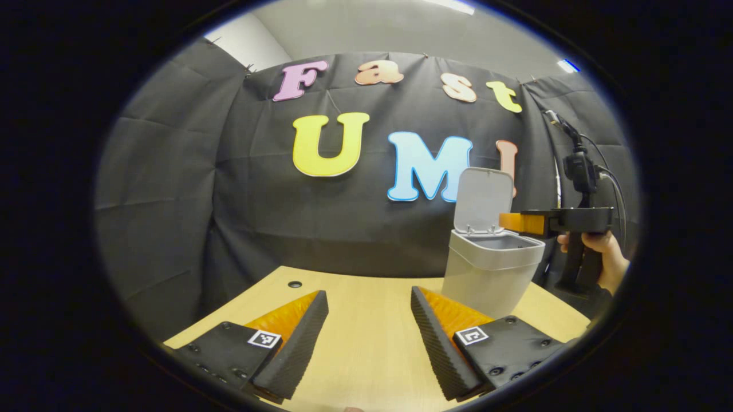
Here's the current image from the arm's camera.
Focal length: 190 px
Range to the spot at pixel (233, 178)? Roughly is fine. Around 71 cm.
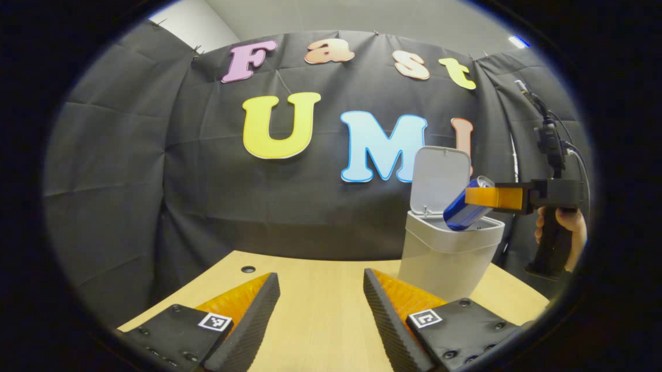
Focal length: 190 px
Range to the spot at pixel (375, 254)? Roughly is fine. Around 67 cm.
